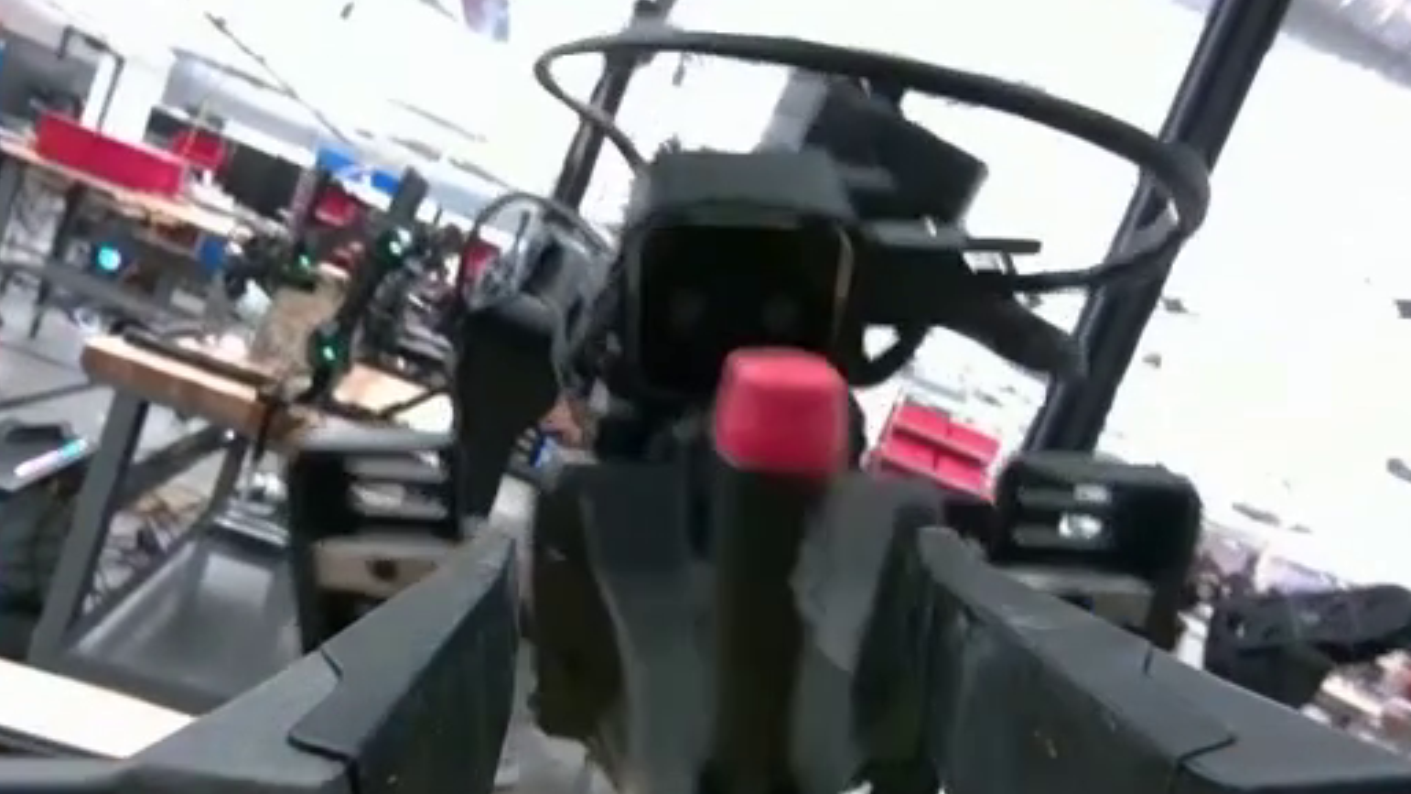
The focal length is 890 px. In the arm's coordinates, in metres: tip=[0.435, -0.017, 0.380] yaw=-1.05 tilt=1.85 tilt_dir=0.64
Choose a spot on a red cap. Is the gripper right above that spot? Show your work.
Red cap: at (786, 416)
Spot straight below the gripper: (716, 580)
Gap right in the image: about -0.001 m
Gap up in the image: about -0.010 m, after correcting for the viewing angle (in raw pixels, the point is above the landing spot)
Image right, in the arm's axes = (cos(yaw), sin(yaw)) = (cos(-1.05), sin(-1.05)) = (0.498, -0.867)
Image up, in the arm's axes = (-sin(yaw), cos(yaw)) = (0.867, 0.498)
Move = gap right * image right + gap up * image up = -0.001 * (0.498, -0.867) + (-0.010) * (0.867, 0.498) = (-0.009, -0.004) m
Goal = tip + move = (0.435, -0.017) + (-0.009, -0.004) = (0.426, -0.021) m
Length of the move = sqrt((-0.009)^2 + (-0.004)^2) = 0.010 m
Lined up (within 0.02 m)? 0.010 < 0.02, so yes
